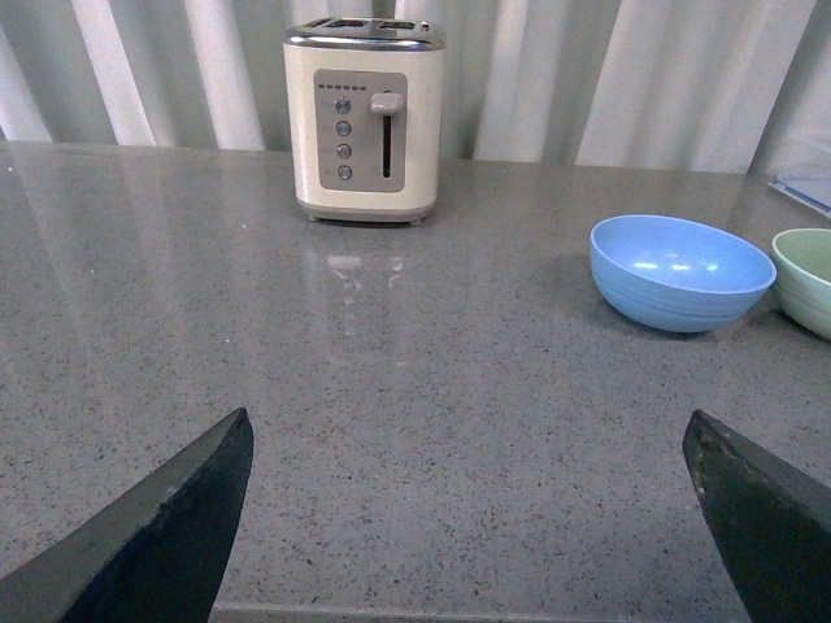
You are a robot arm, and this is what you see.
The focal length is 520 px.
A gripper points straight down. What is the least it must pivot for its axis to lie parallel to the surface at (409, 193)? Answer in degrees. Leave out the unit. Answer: 4
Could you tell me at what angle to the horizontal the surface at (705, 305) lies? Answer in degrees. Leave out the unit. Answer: 74
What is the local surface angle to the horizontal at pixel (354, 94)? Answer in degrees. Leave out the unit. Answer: 89
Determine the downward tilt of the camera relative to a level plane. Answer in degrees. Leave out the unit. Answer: 31
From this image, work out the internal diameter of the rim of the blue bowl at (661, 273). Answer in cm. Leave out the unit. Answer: 12.4
